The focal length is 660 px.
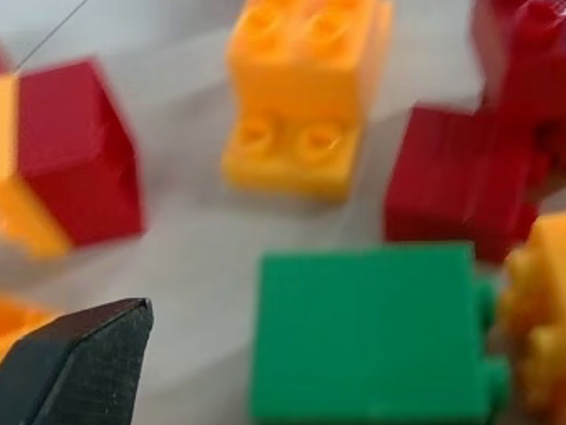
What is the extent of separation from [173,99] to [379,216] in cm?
6.8

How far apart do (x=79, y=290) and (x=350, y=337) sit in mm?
76

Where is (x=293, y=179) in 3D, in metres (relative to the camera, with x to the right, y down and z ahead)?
(0.003, -0.007, 0.155)

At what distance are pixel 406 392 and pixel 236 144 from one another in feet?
0.269

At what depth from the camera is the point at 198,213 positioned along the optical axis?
16.1 centimetres

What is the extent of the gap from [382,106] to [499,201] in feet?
0.151

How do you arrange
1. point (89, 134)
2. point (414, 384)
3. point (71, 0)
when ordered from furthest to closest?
point (71, 0) → point (89, 134) → point (414, 384)

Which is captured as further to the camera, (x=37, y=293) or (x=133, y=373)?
(x=37, y=293)

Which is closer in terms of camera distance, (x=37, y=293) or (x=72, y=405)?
(x=72, y=405)

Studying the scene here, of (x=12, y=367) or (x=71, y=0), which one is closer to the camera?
(x=12, y=367)

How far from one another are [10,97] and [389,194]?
0.089m

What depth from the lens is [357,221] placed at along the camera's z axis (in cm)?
15.0

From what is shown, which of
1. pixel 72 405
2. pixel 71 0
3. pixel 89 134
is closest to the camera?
pixel 72 405

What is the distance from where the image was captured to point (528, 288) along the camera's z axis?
4.49 inches

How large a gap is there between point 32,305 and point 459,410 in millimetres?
100

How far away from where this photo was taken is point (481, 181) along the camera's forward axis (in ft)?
0.454

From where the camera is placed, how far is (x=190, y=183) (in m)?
0.166

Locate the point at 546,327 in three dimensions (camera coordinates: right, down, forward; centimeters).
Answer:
(4.6, 2.0, 11.0)

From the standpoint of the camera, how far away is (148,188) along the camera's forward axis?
16.7 centimetres

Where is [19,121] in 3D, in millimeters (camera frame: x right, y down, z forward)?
(-58, -20, 153)

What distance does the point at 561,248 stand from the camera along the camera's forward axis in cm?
10.9

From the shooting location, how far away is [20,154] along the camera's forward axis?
5.77 inches

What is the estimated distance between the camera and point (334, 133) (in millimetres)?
157
